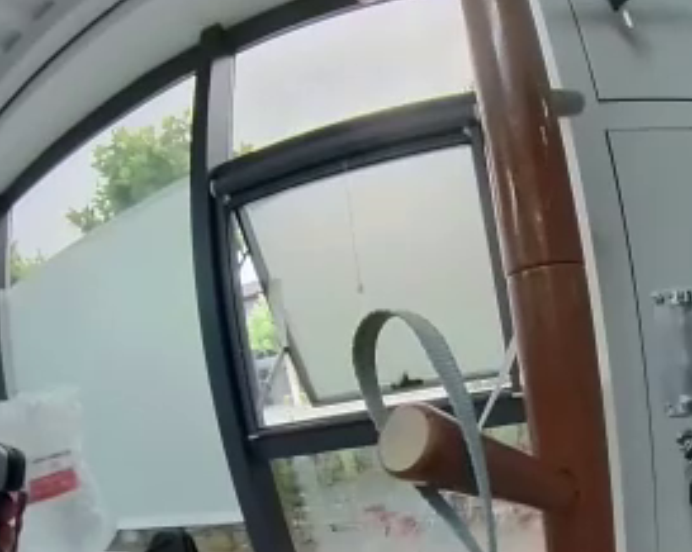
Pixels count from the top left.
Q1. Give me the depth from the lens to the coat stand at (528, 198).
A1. 14.4 cm

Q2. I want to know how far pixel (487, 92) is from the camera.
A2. 16.8 cm

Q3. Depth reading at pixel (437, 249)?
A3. 122.5 cm

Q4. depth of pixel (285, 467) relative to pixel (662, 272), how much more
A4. 100.3 cm

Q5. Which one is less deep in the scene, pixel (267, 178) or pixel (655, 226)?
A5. pixel (655, 226)

